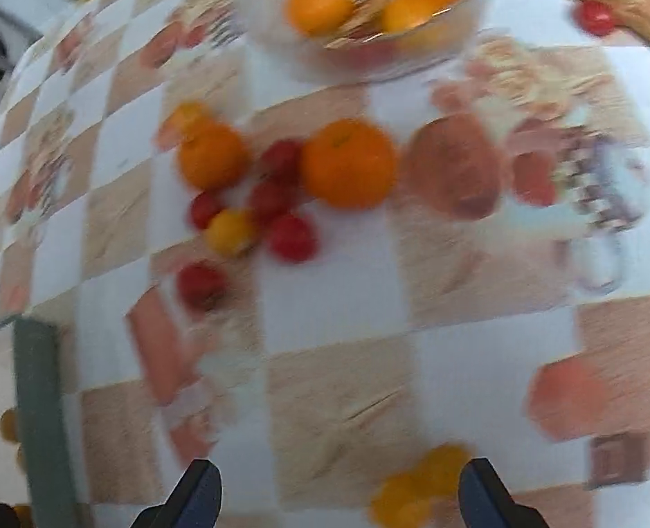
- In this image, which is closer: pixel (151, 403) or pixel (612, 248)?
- pixel (612, 248)
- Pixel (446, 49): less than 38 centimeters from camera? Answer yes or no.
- yes
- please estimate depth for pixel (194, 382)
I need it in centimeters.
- around 18.6 centimeters
